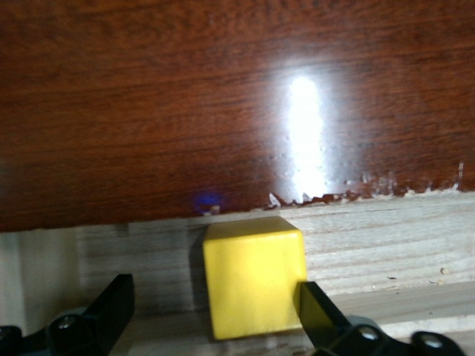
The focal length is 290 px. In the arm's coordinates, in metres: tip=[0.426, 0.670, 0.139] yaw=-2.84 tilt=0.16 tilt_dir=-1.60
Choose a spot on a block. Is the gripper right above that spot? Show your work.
Block: pixel (256, 274)
Spot straight below the gripper: (220, 283)
Gap right in the picture ≈ 0.018 m
Gap up in the picture ≈ 0.011 m
Picture right, in the arm's axes = (cos(yaw), sin(yaw)) = (cos(-2.84), sin(-2.84)) = (-0.955, -0.297)
Picture up, in the arm's axes = (-sin(yaw), cos(yaw)) = (0.297, -0.955)
Move = gap right · picture right + gap up · picture up = 0.018 · (-0.955, -0.297) + 0.011 · (0.297, -0.955) = (-0.014, -0.016) m
New position = tip + move = (0.426, 0.670) + (-0.014, -0.016) = (0.412, 0.654) m
Length of the move = √((-0.014)² + (-0.016)²) = 0.021 m
Lined up (within 0.02 m)? 0.021 ≥ 0.02, so no
